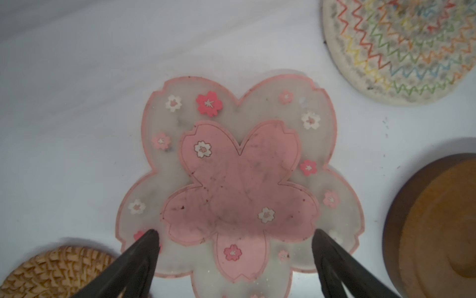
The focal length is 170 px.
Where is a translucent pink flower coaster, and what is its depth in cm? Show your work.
Location: (240, 189)
Endpoints: (130, 189), (348, 184)
Span in pixels = sqrt((348 - 130)**2 + (189 - 184)**2) = 218 px
Real span ~ 14.8 cm
Depth = focal length * real span / span in pixels = 170 * 14.8 / 218 = 11.5 cm
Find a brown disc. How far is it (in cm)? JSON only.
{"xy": [430, 222], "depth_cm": 10.9}
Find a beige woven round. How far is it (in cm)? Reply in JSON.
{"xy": [57, 272], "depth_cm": 10.9}
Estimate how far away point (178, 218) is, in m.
0.11
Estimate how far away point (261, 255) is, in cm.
11.6
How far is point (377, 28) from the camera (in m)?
0.10
